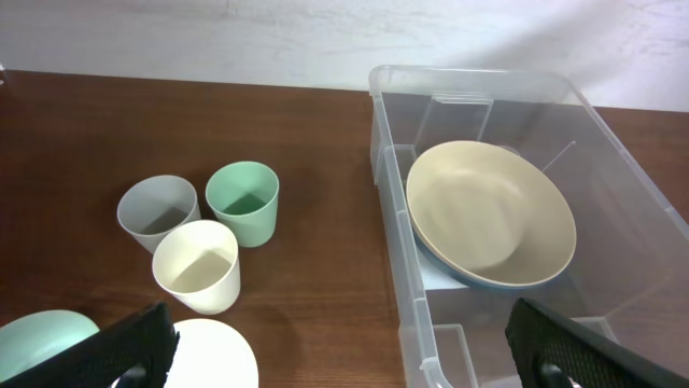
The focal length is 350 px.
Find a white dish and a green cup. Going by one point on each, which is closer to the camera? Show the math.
White dish: at (489, 209), depth ≈ 47.8 cm
Green cup: at (242, 188), depth ≈ 41.9 cm
Comparison: 41.9 < 47.8
Closer: green cup
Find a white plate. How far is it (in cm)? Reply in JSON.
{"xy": [213, 362], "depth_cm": 33.0}
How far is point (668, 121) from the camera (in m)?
0.661
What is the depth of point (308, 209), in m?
0.467
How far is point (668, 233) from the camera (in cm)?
33.7
